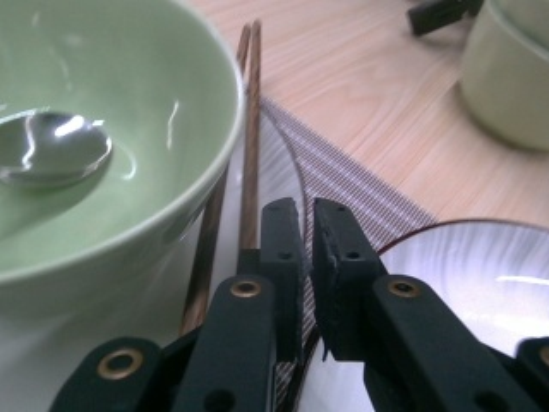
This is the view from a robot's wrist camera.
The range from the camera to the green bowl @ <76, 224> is 0.15 metres.
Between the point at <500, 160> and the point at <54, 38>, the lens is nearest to the point at <54, 38>.
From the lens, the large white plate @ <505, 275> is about 0.15 metres away.
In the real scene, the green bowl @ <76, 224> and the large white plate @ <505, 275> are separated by 0.17 metres, point to point.
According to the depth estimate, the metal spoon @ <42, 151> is 0.13 metres from the camera.
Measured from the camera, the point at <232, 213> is 0.17 metres away.
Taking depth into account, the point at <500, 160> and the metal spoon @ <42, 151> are 0.25 metres apart.
